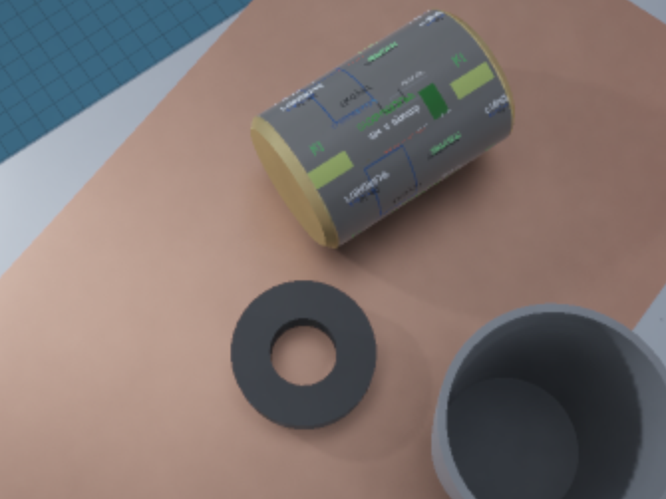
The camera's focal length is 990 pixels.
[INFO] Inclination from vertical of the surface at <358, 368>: 90 deg
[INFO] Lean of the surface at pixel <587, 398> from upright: 5 deg
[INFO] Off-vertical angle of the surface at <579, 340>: 5 deg
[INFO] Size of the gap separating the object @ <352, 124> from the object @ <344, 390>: 1.7 centimetres
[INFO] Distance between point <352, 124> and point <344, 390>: 12.4 centimetres
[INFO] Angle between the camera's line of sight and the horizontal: 74 deg
